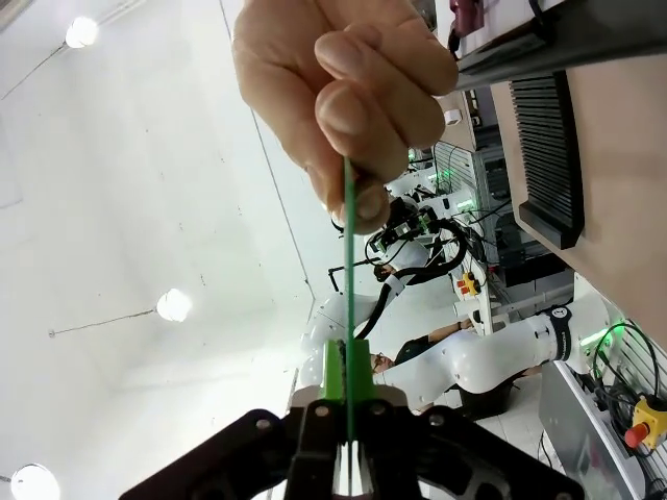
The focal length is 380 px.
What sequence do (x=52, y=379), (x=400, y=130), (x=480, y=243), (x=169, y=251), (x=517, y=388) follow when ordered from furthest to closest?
(x=169, y=251) > (x=52, y=379) > (x=517, y=388) > (x=480, y=243) > (x=400, y=130)

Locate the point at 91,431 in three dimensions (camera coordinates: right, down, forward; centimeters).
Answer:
(-320.7, 228.6, 381.1)

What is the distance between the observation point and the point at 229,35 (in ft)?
13.684

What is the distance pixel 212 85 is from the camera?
175.51 inches

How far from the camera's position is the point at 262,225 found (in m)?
5.353

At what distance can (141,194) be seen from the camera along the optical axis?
497.9cm

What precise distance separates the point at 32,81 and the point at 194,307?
4499mm

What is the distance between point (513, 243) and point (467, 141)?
0.607 metres

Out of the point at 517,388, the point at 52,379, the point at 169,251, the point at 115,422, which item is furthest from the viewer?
the point at 169,251

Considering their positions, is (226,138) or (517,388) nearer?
(517,388)

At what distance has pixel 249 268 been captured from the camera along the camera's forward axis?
561.8 centimetres

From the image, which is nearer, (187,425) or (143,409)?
(187,425)

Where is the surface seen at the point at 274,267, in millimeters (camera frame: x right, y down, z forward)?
(-916, 139, 5635)

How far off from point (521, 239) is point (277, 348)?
3.665 meters

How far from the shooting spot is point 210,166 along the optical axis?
492.2 cm

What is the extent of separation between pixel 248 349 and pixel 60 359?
263.1 cm

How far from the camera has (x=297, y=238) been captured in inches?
215.67

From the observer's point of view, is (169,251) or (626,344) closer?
(626,344)

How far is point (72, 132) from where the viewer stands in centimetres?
442.3

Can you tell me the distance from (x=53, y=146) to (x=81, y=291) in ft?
7.142

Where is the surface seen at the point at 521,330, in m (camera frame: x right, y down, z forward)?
(0.410, 0.160, 0.744)

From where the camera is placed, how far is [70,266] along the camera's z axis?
4357mm

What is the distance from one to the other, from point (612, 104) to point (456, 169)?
167.7cm
